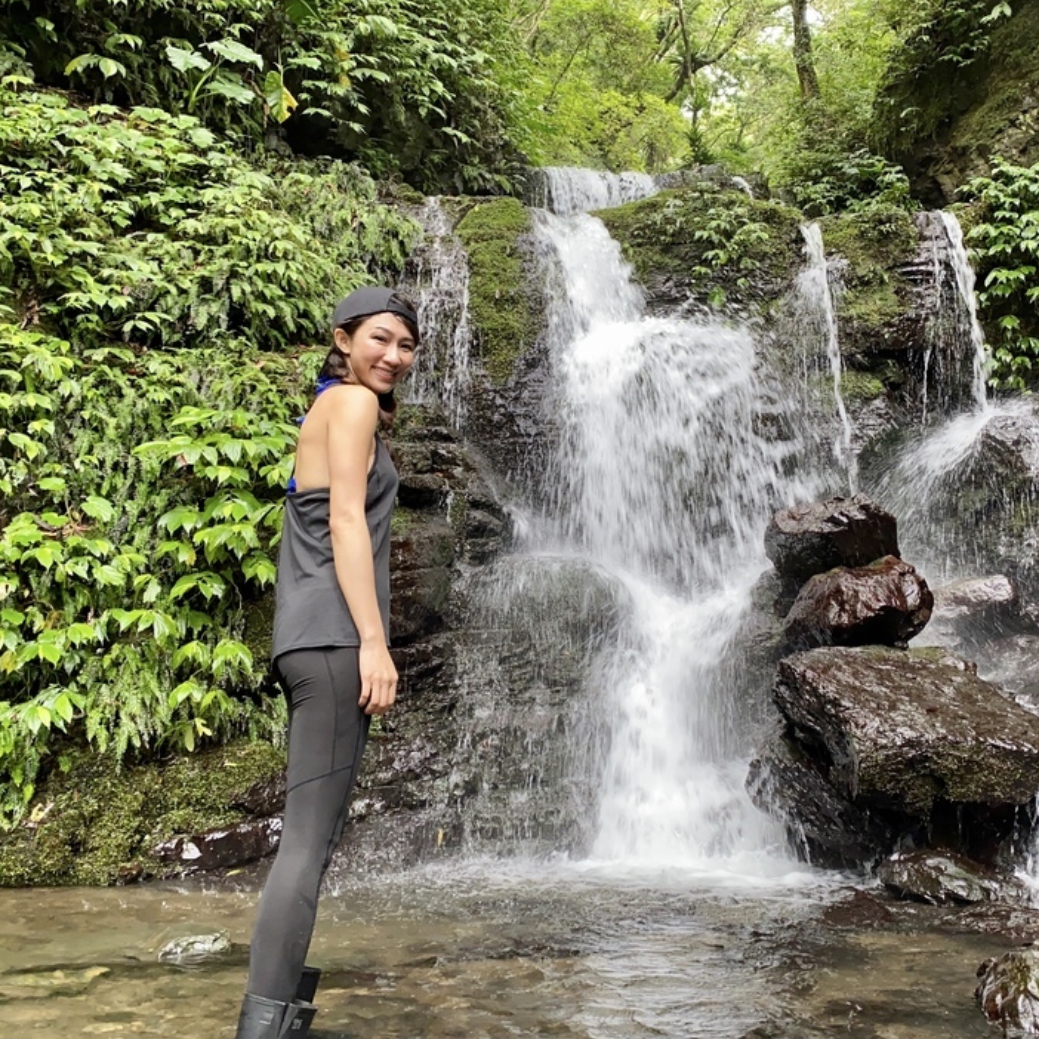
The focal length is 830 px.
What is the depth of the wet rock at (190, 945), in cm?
332.8
